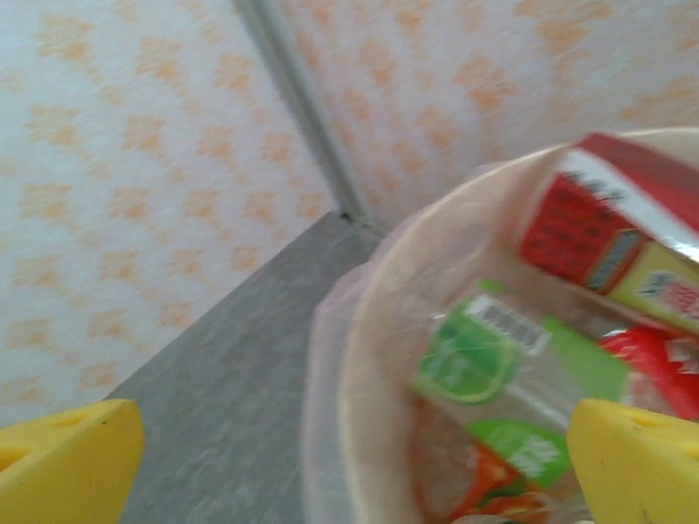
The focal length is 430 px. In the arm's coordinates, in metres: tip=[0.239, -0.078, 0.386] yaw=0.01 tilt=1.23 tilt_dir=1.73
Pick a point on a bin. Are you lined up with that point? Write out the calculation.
Bin: pixel (350, 328)
Spot straight below the gripper: below the picture
Offset right in the picture ≈ -0.032 m
Offset up in the picture ≈ 0.076 m
Picture right, in the arm's axes = (cos(yaw), sin(yaw)) = (cos(0.01), sin(0.01)) = (1.000, 0.010)
Picture up, in the arm's axes = (-sin(yaw), cos(yaw)) = (-0.010, 1.000)
Move = offset right × picture right + offset up × picture up = -0.032 × (1.000, 0.010) + 0.076 × (-0.010, 1.000) = (-0.033, 0.076) m
Target = tip + move = (0.239, -0.078) + (-0.033, 0.076) = (0.206, -0.002) m
Distance to move = √((-0.033)² + 0.076²) = 0.083 m
Lined up (within 0.02 m)? 0.083 ≥ 0.02, so no
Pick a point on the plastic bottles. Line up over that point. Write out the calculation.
Plastic bottles: pixel (492, 360)
Spot straight below the gripper: below the picture
Offset right in the picture ≈ 0.028 m
Offset up in the picture ≈ 0.056 m
Picture right, in the arm's axes = (cos(yaw), sin(yaw)) = (cos(0.01), sin(0.01)) = (1.000, 0.010)
Picture up, in the arm's axes = (-sin(yaw), cos(yaw)) = (-0.010, 1.000)
Move = offset right × picture right + offset up × picture up = 0.028 × (1.000, 0.010) + 0.056 × (-0.010, 1.000) = (0.027, 0.056) m
Target = tip + move = (0.239, -0.078) + (0.027, 0.056) = (0.266, -0.022) m
Distance to move = √(0.027² + 0.056²) = 0.062 m
Lined up already (within 0.02 m)? 0.062 ≥ 0.02, so no
